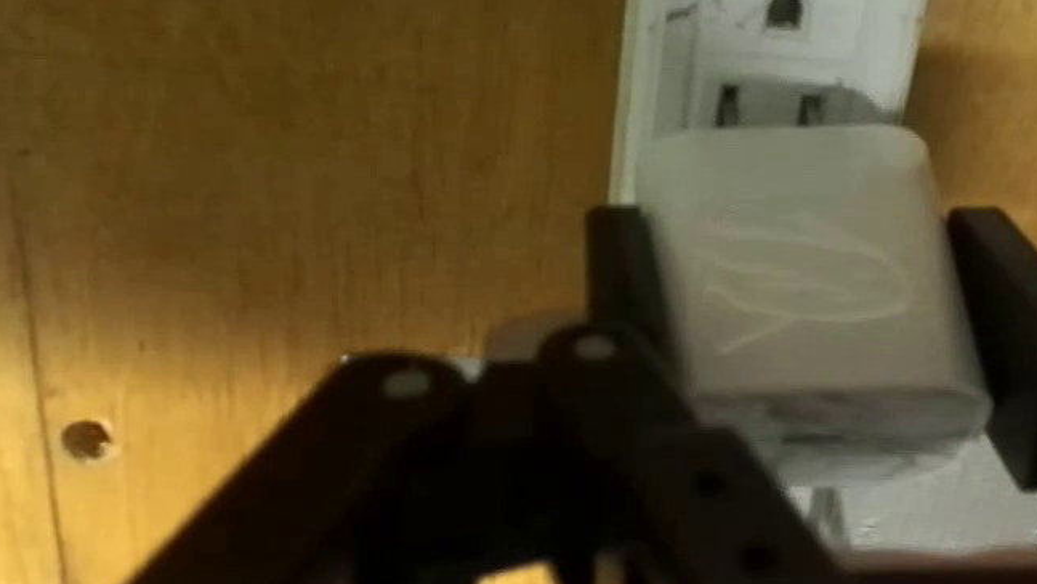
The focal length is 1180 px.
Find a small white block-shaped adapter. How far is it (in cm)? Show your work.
Pixel: (792, 210)
Endpoints: (771, 127), (858, 481)
Apparent span = sqrt((858 - 771)**2 + (481 - 127)**2) = 365 px
Physical span ~ 5.3 cm
Depth = focal length * physical span / apparent span = 1180 * 5.3 / 365 = 17.1 cm
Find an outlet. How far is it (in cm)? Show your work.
Pixel: (757, 50)
Endpoints: (620, 77), (902, 106)
Apparent span = sqrt((902 - 620)**2 + (106 - 77)**2) = 283 px
Physical span ~ 4.4 cm
Depth = focal length * physical span / apparent span = 1180 * 4.4 / 283 = 18.3 cm
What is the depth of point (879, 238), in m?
0.16
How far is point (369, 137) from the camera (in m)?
0.21
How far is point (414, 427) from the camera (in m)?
0.11
